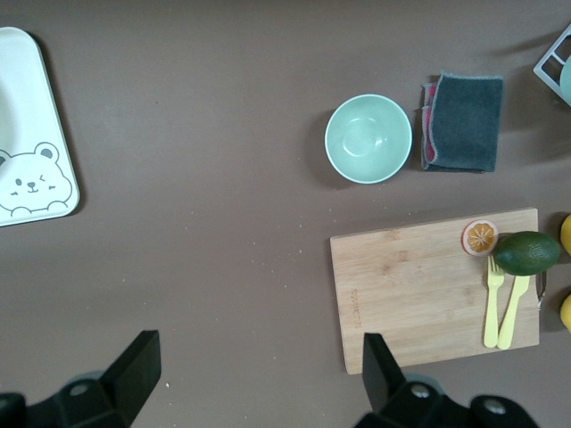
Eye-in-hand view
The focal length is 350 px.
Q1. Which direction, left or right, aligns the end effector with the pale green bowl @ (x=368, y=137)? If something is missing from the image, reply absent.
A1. right

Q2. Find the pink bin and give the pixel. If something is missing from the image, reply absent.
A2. absent

